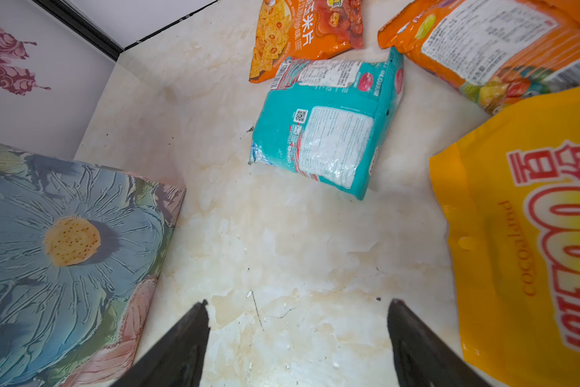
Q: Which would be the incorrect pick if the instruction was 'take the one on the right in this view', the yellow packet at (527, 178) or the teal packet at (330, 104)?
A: the teal packet
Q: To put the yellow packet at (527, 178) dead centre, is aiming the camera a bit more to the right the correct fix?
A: yes
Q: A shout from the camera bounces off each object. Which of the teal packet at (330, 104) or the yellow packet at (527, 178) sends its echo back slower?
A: the teal packet
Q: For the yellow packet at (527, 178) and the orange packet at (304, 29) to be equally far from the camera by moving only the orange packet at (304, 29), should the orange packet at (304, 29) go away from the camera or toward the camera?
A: toward the camera
